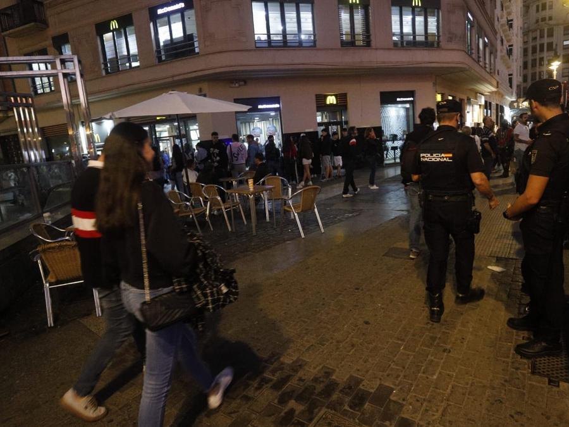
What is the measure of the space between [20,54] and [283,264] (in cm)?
2416

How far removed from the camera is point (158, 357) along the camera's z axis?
2.21 m

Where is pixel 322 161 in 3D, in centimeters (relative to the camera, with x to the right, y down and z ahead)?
(156, -212, 1571)

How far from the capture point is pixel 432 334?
3333 millimetres

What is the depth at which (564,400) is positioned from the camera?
2.41 metres

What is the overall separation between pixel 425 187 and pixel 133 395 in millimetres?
3021

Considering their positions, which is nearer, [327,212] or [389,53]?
[327,212]

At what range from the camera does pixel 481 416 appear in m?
2.37

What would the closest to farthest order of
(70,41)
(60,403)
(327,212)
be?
(60,403), (327,212), (70,41)

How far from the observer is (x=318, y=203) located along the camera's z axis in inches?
398

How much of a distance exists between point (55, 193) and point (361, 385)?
277 inches

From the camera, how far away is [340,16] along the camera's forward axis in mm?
17341

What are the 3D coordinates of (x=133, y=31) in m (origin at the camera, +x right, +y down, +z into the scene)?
(-6.91, -8.40, 18.28)

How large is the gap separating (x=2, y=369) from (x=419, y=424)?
3.54 metres

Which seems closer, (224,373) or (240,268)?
(224,373)

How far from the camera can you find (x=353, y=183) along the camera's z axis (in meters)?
10.5

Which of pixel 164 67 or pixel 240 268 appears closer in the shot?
pixel 240 268

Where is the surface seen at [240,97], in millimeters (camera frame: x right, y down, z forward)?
(-1875, -5058, 16936)

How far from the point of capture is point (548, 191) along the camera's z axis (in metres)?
2.78

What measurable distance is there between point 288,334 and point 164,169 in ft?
37.2

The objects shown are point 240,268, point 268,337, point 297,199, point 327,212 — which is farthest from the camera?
point 297,199

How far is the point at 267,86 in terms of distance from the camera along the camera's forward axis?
17.2m

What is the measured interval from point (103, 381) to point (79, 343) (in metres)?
0.87
